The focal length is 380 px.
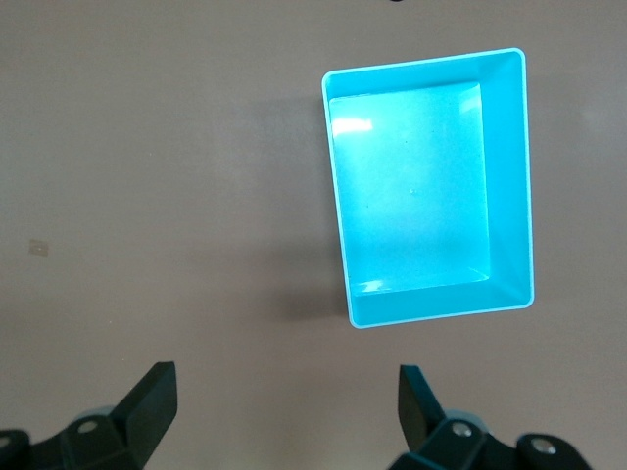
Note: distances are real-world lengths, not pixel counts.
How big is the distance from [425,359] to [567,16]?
54.2 cm

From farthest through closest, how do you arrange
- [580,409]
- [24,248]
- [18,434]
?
1. [580,409]
2. [24,248]
3. [18,434]

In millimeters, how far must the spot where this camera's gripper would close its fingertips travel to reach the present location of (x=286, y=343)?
444

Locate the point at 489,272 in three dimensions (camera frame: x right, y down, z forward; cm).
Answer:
(26.7, 5.6, 58.0)

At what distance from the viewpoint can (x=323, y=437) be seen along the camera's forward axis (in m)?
0.61

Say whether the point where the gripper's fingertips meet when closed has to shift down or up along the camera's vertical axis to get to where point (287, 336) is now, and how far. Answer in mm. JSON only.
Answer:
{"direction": "down", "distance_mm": 96}

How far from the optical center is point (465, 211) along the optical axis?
56.7 centimetres

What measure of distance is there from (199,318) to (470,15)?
596 millimetres

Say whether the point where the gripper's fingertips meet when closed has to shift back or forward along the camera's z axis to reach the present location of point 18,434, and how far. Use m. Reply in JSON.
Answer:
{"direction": "back", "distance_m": 0.047}

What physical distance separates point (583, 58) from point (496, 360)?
0.47 meters

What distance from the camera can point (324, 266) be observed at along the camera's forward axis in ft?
1.89

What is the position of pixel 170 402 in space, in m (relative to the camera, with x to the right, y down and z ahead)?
(-0.056, 0.064, 0.146)

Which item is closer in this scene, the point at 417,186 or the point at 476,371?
the point at 417,186

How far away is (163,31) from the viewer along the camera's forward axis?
528 mm

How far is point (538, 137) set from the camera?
1.813 ft

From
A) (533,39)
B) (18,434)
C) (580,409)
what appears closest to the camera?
(18,434)

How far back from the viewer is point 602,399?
610 millimetres

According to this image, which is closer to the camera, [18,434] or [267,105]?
[18,434]

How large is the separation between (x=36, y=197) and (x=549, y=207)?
30.17 inches

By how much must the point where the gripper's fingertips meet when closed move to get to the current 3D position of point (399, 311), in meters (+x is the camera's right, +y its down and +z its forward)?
(0.127, 0.045, 0.363)

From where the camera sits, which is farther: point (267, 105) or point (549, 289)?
point (549, 289)

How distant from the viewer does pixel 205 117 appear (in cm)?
54.5

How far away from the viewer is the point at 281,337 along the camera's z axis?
0.59 m

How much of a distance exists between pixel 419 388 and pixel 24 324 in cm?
67.5

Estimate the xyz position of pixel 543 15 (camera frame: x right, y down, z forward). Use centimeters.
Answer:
(32.0, -31.2, 52.9)

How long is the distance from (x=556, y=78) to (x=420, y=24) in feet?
0.70

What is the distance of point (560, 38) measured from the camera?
53.3 centimetres
